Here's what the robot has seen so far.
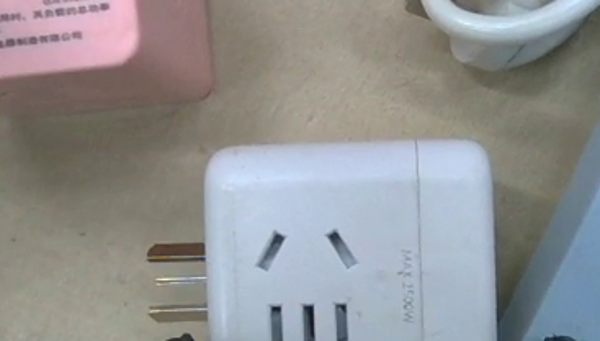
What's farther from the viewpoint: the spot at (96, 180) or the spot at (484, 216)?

spot at (96, 180)

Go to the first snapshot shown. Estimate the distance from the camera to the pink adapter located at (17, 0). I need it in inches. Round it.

6

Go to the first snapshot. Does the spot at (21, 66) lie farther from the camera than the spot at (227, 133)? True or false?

False

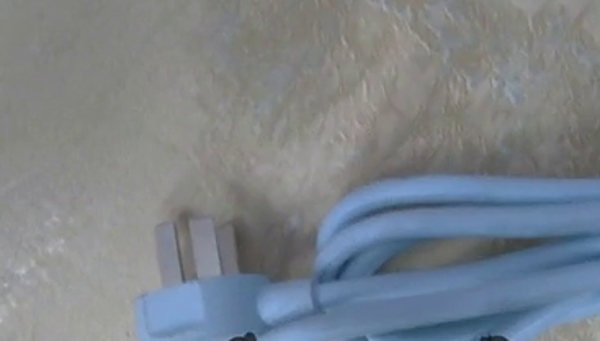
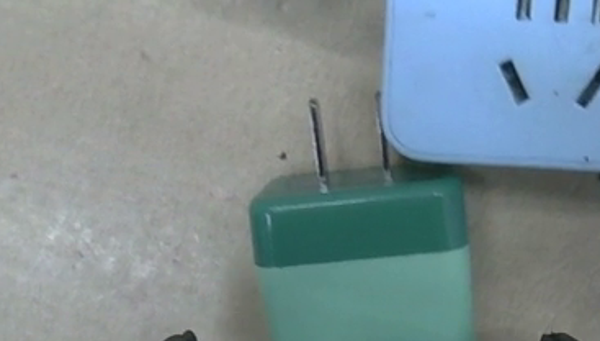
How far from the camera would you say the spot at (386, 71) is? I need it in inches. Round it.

5

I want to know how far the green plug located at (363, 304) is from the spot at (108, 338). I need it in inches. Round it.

3

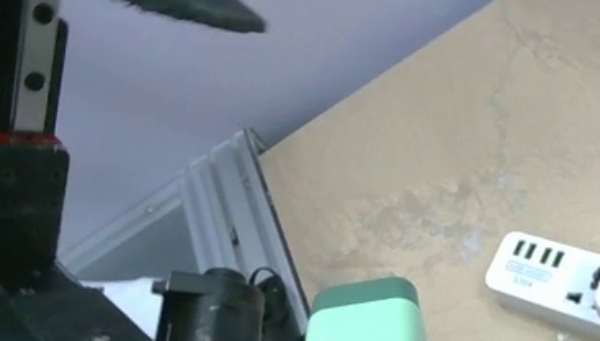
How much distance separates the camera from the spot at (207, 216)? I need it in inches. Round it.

29

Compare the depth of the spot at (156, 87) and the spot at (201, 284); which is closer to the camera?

spot at (201, 284)

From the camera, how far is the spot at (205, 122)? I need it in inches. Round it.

30

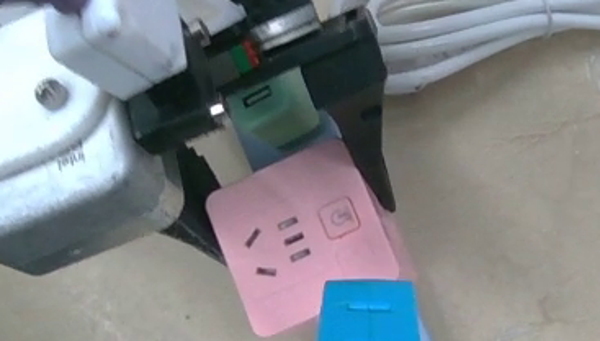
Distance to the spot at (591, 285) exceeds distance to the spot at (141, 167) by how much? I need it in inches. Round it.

7

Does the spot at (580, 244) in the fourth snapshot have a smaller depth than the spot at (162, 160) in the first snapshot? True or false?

False

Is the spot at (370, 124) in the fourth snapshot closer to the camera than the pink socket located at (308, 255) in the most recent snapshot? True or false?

False

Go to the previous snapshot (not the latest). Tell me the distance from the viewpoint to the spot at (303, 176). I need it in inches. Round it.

28

